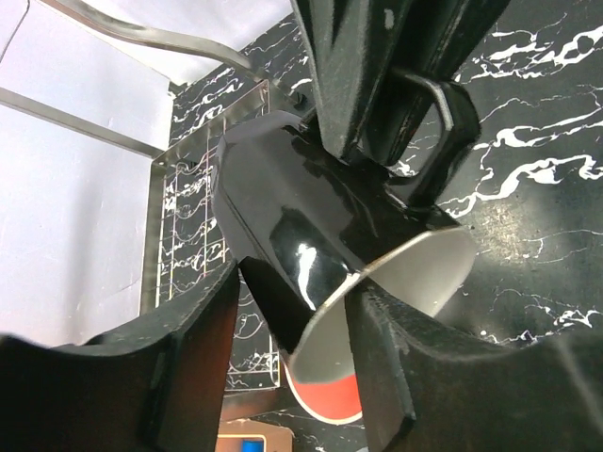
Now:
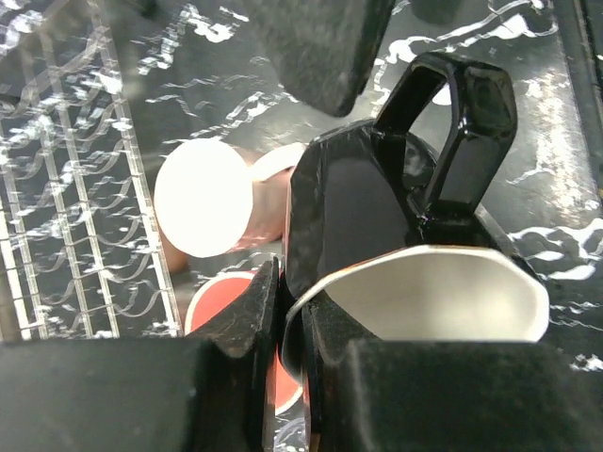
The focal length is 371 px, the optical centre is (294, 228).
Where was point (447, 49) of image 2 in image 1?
[552, 137]
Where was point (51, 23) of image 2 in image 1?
[230, 111]
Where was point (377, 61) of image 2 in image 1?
[483, 144]
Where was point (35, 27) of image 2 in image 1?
[216, 114]
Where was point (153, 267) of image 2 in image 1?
hidden
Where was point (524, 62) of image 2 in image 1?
out of view
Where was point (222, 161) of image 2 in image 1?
hidden
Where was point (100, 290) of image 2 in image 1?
hidden
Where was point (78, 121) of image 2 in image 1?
hidden
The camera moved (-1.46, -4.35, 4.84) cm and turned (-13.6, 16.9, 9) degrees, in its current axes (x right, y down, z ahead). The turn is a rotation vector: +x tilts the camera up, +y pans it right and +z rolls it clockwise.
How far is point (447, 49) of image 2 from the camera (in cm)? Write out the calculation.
Match in image 1: (552, 137)
Lens distortion: small
With the camera's turn undone = (552, 137) rotated by (13.6, -16.9, -9) degrees = (408, 26)
Disparity in x = 408 - 447 = -39 px
Pixels from centre = 408 - 294 = 114 px
Depth = (focal length × move right - pixels from centre × move ahead) / disparity = (371 × (-1.46) - 114 × 4.84) / (-39) = (-541.66 - 551.76) / (-39) = -1093.42 / (-39) = 28.0 cm
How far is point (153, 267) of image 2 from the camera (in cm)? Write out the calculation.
Match in image 1: hidden, so can't triangulate
Estimated depth ≈ 41.8 cm
